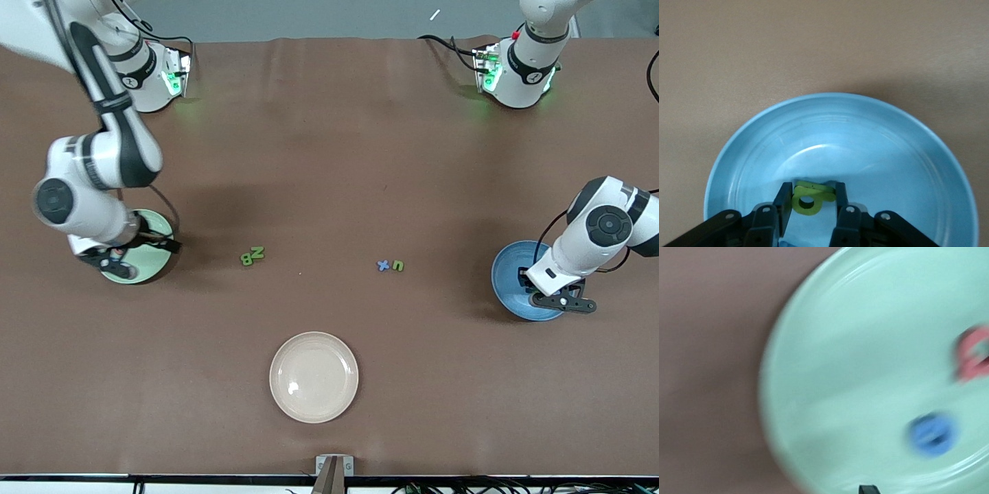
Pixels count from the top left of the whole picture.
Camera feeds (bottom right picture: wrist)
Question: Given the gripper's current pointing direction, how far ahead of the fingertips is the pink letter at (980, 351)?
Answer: Something like 6.2cm.

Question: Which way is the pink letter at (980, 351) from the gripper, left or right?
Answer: Right, I think.

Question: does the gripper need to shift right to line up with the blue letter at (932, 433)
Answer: Yes

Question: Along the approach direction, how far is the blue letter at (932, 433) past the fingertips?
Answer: Approximately 7.0cm.

